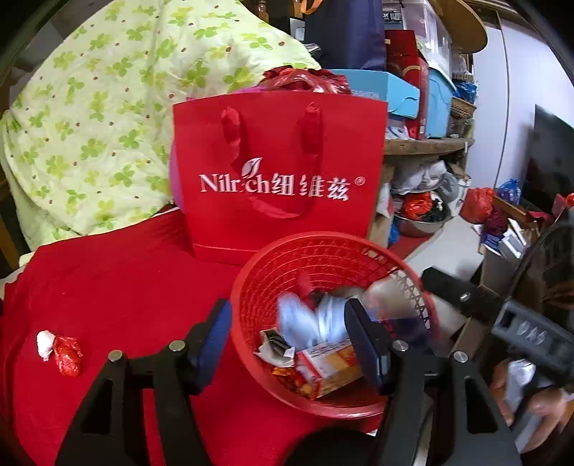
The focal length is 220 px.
**what is distance of the red gift bag at [279, 171] to the camera
[A] 109 millimetres
[B] 62 millimetres
[C] 337 millimetres
[D] 192 millimetres**
C

**What's the z-distance of the surface at [136, 320] from the camera?
[A] 337 millimetres
[B] 158 millimetres
[C] 717 millimetres**
A

**checking depth order, the orange carton at [328, 367] or the surface at [390, 377] nearer the camera?
[A] the orange carton at [328, 367]
[B] the surface at [390, 377]**
B

